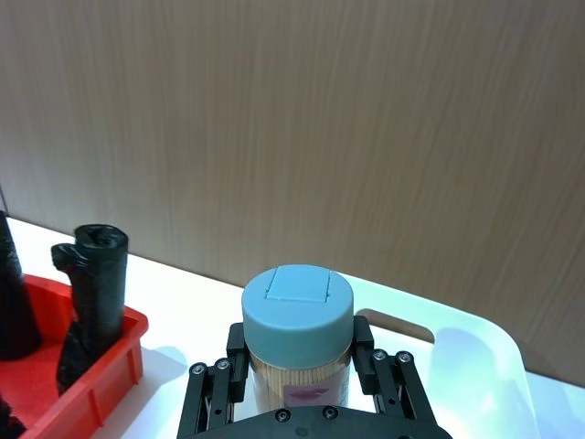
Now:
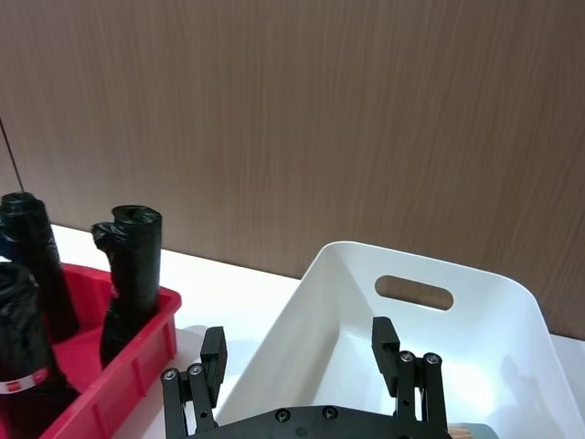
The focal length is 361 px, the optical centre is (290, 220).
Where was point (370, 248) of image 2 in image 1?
[351, 280]
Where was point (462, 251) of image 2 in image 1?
[447, 284]
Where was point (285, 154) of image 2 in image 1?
[270, 170]
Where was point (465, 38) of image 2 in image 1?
[465, 67]
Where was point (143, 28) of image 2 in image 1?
[127, 28]
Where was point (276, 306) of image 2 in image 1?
hidden
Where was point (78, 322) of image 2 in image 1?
[40, 336]
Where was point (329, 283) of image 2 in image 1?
hidden
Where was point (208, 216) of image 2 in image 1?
[189, 227]
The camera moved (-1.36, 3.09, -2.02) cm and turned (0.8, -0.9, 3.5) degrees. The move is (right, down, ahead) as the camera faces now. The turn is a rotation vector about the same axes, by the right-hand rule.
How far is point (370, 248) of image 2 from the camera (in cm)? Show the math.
Match in image 1: (351, 280)
Lens distortion: small
With the camera's turn undone = (351, 280) rotated by (-0.8, 0.9, -3.5) degrees = (361, 281)
Parallax in y = 281 - 248 = 33 px
Pixels from centre = 281 - 220 = 61 px
Depth = (focal length * move down - pixels from centre * move ahead) / parallax = (361 * 3.09 - 61 * (-2.02)) / 33 = (1115.49 - (-123.22)) / 33 = 1238.71 / 33 = 37.5 cm
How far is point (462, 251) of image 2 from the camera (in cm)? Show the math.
Match in image 1: (447, 284)
Lens distortion: small
With the camera's turn undone = (447, 284) rotated by (-0.8, 0.9, -3.5) degrees = (458, 280)
Parallax in y = 280 - 251 = 29 px
Pixels from centre = 280 - 220 = 60 px
Depth = (focal length * move down - pixels from centre * move ahead) / parallax = (361 * 3.09 - 60 * (-2.02)) / 29 = (1115.49 - (-121.2)) / 29 = 1236.69 / 29 = 42.6 cm
